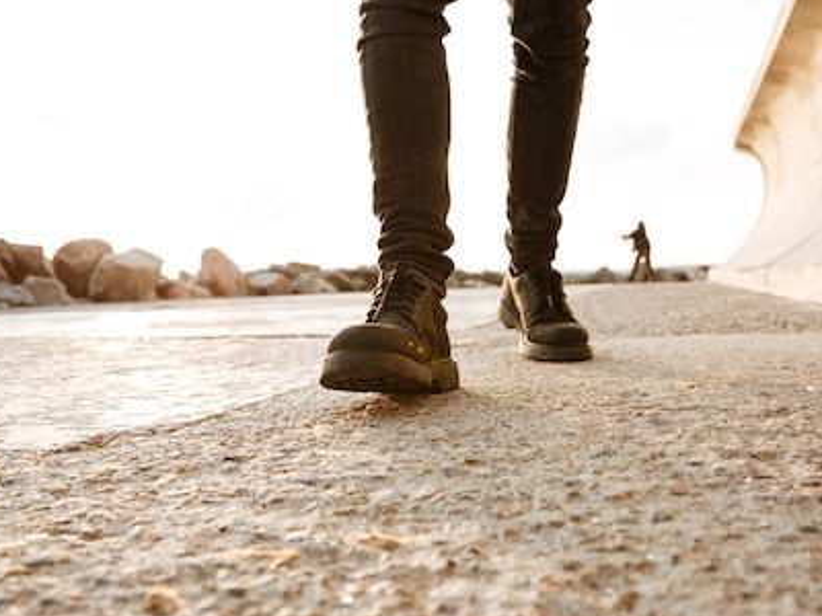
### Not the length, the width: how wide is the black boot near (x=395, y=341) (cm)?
11.5 centimetres

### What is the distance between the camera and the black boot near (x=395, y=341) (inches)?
35.1 inches

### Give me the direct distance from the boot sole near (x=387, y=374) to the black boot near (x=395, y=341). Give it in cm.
4.0 centimetres

